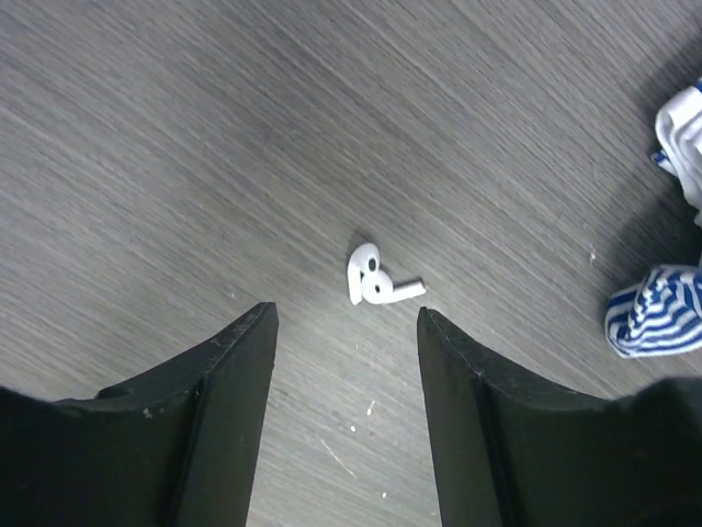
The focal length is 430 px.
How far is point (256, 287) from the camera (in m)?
0.214
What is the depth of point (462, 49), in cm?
18.5
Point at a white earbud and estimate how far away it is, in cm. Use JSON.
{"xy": [378, 290], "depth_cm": 21.1}
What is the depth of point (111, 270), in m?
0.206
